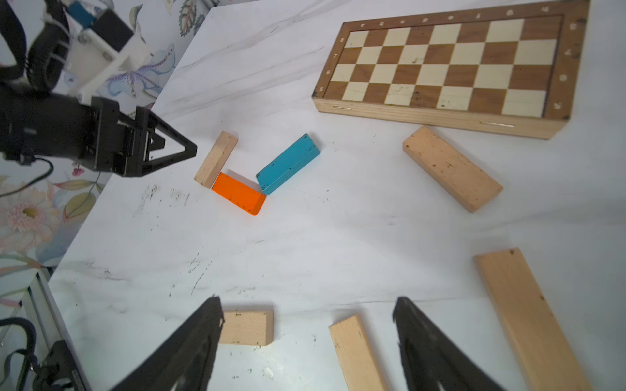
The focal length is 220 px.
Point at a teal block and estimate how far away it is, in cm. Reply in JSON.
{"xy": [296, 156], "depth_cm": 28.5}
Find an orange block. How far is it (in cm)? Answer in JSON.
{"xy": [229, 188], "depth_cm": 31.5}
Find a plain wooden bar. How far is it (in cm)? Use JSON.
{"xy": [357, 359], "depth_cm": 18.8}
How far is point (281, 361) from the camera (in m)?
0.225
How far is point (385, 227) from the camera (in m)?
0.227
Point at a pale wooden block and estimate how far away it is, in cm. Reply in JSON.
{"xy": [468, 183], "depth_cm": 19.8}
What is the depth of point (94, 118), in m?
0.199
